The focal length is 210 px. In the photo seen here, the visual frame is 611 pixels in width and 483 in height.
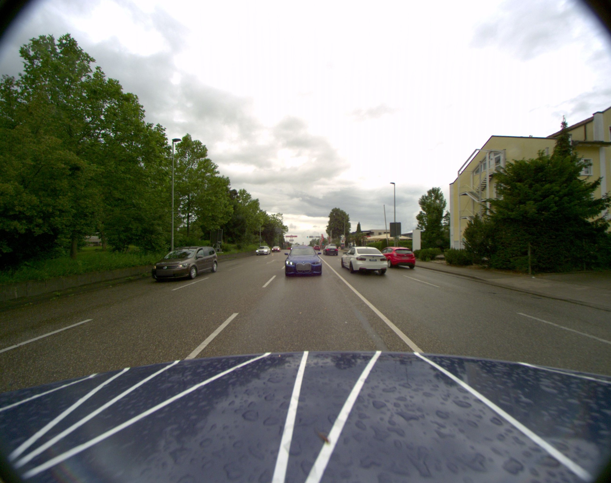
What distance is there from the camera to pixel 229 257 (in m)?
25.2

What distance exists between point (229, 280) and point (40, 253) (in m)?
6.52

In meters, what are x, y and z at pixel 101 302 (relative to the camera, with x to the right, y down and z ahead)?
(-6.67, 1.89, 6.97)

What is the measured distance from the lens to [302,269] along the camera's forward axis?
10088 mm

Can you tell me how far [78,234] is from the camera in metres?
7.91

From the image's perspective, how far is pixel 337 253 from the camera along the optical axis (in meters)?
28.6

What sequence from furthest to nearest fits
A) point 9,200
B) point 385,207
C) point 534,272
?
point 385,207 → point 534,272 → point 9,200

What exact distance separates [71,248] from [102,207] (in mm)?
3432

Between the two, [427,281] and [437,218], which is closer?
[427,281]

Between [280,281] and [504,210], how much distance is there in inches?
470

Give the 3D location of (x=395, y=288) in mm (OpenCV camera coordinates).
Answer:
(3391, 1685, 8219)

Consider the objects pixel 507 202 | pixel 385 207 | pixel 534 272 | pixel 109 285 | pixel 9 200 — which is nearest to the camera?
pixel 9 200

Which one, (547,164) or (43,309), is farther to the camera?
(547,164)

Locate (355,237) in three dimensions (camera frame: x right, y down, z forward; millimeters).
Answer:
(11762, -1505, 51852)

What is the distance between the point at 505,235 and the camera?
11.1m

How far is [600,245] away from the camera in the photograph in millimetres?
10163

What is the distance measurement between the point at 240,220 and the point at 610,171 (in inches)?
1521

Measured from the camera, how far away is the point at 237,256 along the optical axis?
88.9 feet

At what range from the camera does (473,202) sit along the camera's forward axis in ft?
94.4

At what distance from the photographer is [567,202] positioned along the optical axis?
975 centimetres

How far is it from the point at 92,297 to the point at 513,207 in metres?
18.1

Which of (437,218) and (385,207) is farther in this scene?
(437,218)

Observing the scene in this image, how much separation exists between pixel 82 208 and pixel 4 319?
415 centimetres
